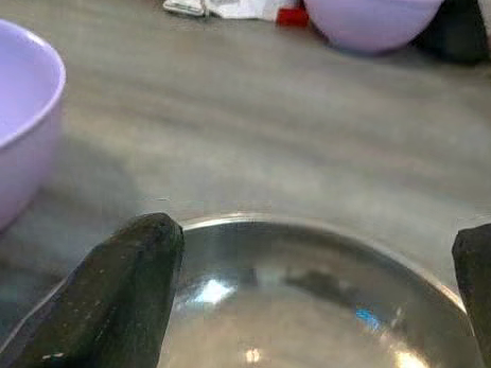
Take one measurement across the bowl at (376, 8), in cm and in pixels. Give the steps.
Physical size ~ 12.0 cm
Edge pixels: (307, 8), (438, 8)
Apparent size = 438 - 307 = 131 px
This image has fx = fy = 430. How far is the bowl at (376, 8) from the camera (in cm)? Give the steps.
Distance from the camera = focal length * physical size / apparent size = 430 * 12.0 / 131 = 39.4 cm
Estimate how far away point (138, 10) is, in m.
0.418
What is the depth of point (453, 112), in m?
0.356
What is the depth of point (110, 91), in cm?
28.8
